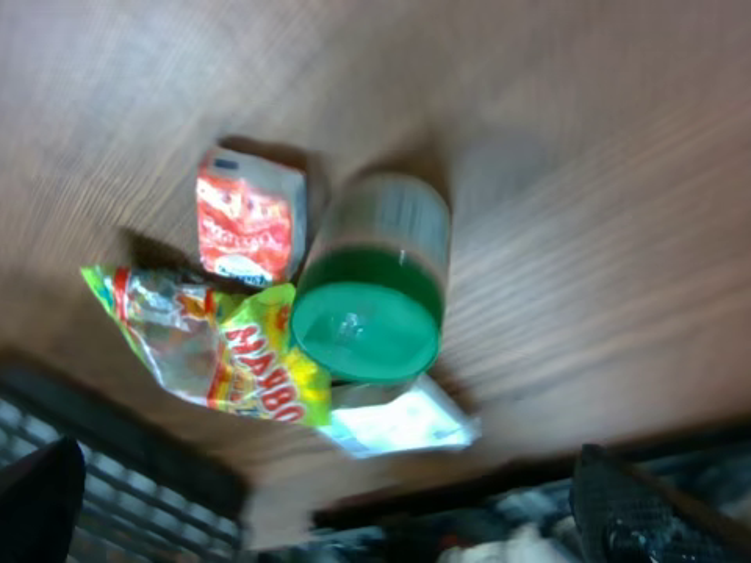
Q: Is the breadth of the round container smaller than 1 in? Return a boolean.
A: false
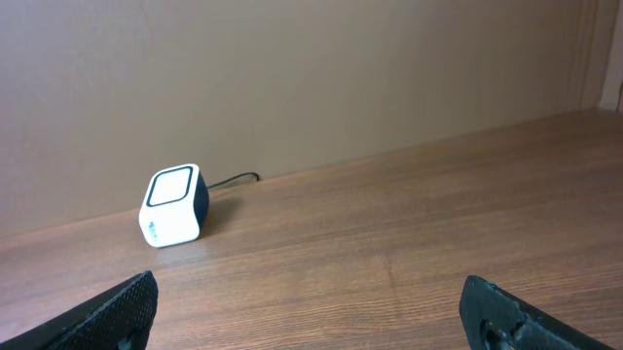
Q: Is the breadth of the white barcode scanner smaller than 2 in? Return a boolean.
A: false
